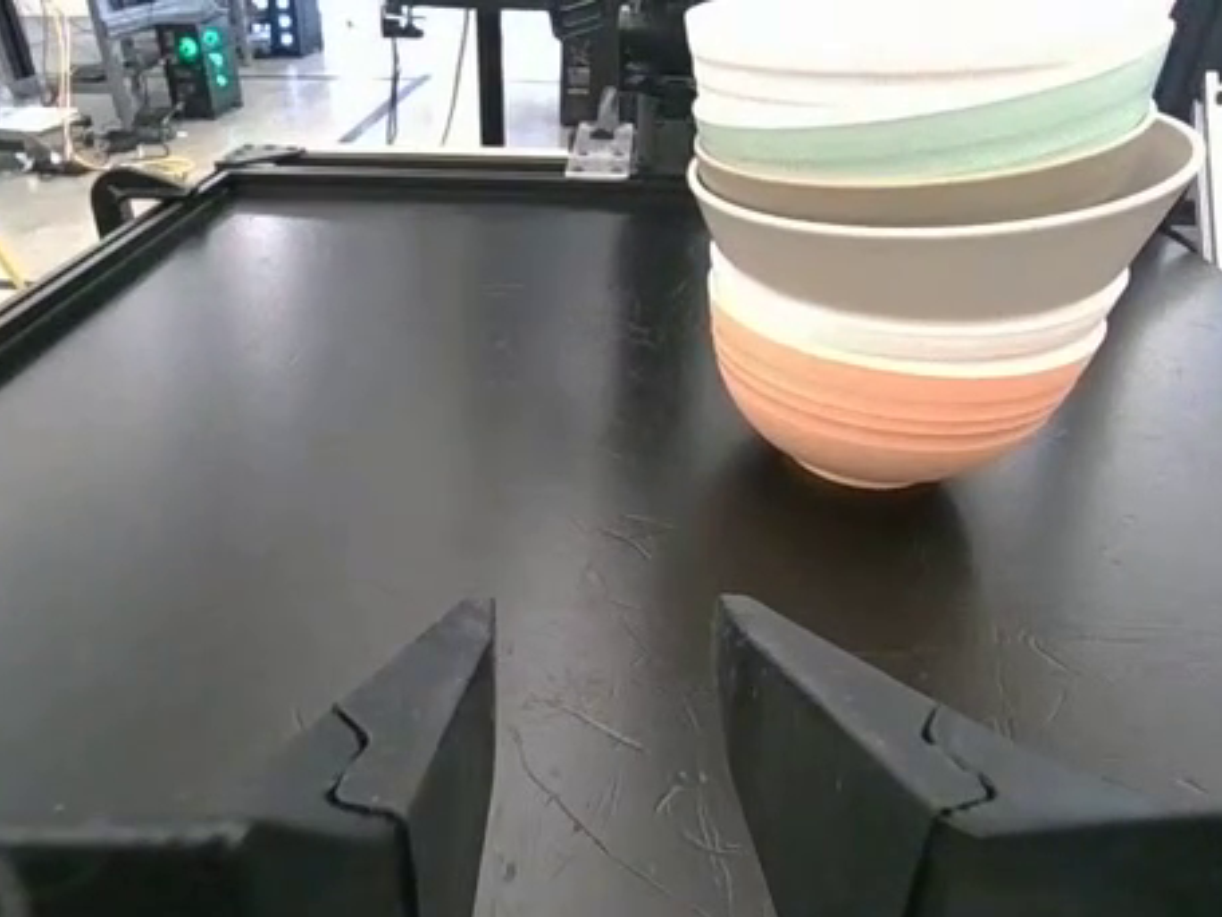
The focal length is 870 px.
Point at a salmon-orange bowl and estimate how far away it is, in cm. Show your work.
Location: (888, 424)
Edge pixels: (731, 392), (1054, 410)
Size in the image = √((1054 − 731)² + (410 − 392)²) = 324 px
Physical size ≈ 10.6 cm
Distance = focal length × physical size / size in the image = 870 × 10.6 / 324 = 28.5 cm
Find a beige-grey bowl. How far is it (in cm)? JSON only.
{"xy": [1000, 269], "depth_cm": 23.6}
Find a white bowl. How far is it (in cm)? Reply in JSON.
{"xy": [1014, 339], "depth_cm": 25.6}
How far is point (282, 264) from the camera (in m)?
0.59
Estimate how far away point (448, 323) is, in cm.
51.1
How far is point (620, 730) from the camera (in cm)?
26.8
